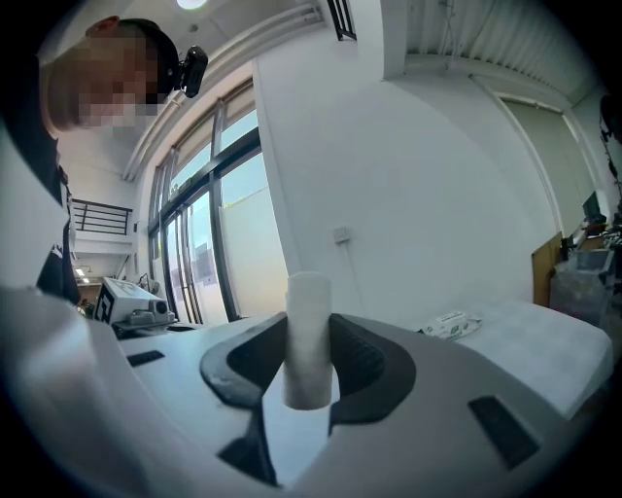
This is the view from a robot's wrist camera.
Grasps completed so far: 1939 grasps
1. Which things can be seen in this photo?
A white cylinder, dark gripper pads, a person, tall windows, a white-and-green pack and a boxy device.
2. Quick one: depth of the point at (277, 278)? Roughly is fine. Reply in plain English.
The depth is 1298 millimeters.
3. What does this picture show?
A fisheye view of a dark-padded gripper around a white cylinder in a white-walled room, with a person wearing a head-mounted camera at the upper left.
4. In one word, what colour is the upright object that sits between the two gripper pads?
White
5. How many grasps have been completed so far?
1939 grasps
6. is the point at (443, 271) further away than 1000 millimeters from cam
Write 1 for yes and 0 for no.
0
